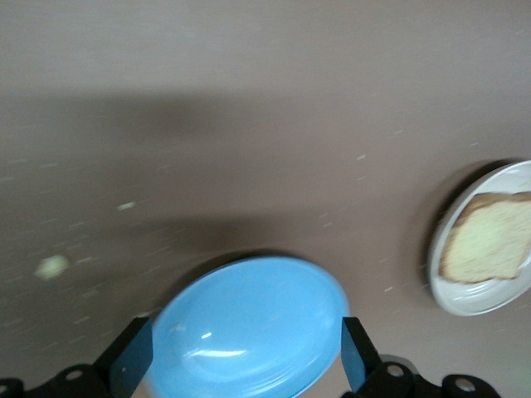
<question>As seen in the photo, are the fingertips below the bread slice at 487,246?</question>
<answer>yes</answer>
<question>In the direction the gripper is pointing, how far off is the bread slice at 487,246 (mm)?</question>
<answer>204 mm</answer>
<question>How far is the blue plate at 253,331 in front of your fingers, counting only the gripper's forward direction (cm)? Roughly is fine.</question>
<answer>16 cm</answer>
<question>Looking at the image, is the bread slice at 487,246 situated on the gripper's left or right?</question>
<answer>right</answer>
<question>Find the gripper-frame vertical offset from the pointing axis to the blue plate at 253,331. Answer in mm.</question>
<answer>85 mm down</answer>
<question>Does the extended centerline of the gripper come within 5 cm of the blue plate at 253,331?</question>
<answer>no</answer>
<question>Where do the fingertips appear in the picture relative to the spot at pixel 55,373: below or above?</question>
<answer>above</answer>
